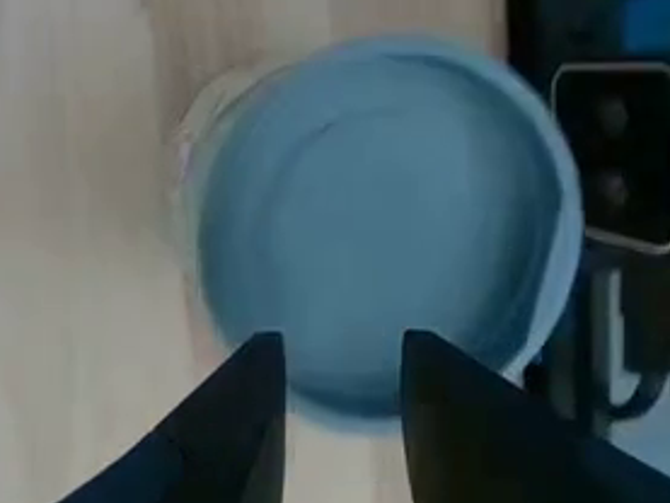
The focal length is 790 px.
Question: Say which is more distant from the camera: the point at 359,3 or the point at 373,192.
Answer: The point at 359,3

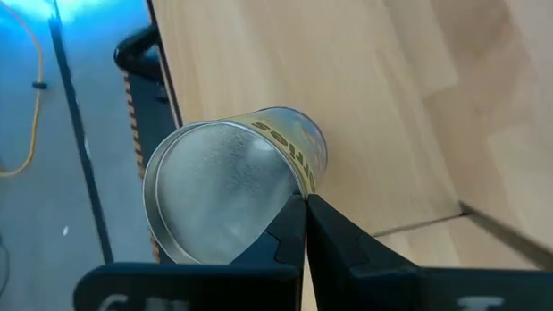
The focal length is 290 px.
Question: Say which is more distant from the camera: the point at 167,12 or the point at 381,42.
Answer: The point at 167,12

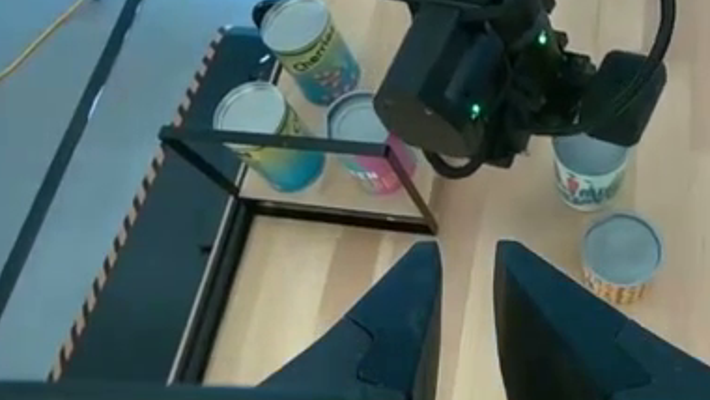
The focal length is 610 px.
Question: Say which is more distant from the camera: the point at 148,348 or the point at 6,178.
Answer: The point at 6,178

